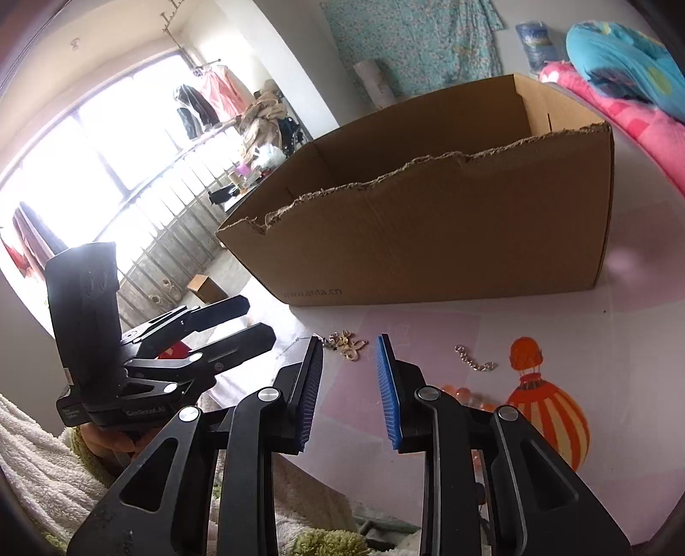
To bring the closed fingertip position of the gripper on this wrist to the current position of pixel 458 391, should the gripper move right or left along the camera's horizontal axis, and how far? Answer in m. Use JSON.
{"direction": "right", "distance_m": 0.061}

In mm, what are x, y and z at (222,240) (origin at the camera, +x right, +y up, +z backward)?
(-118, 38, -222)

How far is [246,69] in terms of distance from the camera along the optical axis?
6.029ft

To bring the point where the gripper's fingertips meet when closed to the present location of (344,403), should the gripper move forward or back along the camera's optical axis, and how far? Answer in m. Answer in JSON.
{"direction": "forward", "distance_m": 0.040}

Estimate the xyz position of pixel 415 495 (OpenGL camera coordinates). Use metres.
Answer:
(0.036, -0.116, -0.104)

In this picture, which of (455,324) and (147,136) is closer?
(455,324)

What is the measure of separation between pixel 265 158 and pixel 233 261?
2.759ft

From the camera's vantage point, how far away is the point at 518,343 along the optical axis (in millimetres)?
135

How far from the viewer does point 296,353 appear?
0.750ft

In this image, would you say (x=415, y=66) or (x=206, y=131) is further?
(x=206, y=131)

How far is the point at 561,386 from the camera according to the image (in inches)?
4.01

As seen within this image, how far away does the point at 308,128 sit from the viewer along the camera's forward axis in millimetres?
1772

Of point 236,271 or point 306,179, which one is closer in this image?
point 306,179

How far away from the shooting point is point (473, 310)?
169mm

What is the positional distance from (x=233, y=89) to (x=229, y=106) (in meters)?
0.195

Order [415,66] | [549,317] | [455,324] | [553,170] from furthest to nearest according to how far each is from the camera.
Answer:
[415,66]
[455,324]
[549,317]
[553,170]

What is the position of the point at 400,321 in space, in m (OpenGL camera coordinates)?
(0.038, -0.031, -0.197)

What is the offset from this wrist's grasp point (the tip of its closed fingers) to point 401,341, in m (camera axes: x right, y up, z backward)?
(0.036, -0.007, -0.054)

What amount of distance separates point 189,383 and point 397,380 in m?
0.102

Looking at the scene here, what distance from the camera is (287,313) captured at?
27.6cm

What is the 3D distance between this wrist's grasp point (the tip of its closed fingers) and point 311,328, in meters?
0.119

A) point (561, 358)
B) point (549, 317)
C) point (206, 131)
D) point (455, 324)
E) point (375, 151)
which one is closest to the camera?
point (561, 358)

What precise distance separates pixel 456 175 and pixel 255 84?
2842 mm

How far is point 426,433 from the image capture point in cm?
6.5

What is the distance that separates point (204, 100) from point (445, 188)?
2521 millimetres

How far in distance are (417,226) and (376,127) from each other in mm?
230

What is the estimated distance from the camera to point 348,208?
147 mm
